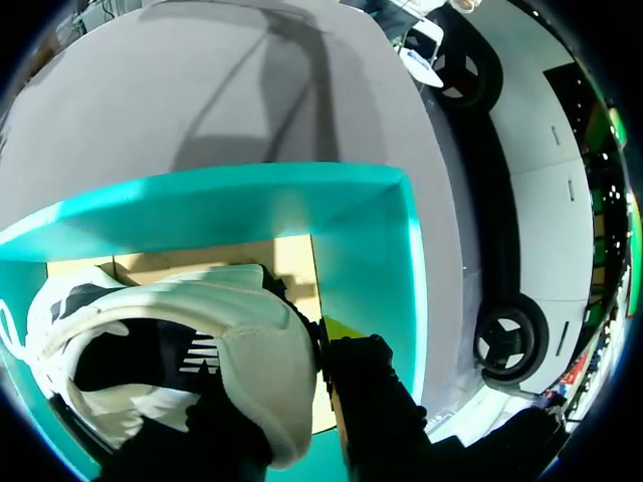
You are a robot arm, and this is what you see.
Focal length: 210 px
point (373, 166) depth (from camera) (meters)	0.087
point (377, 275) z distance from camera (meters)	0.123
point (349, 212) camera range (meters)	0.144
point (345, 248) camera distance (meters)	0.157
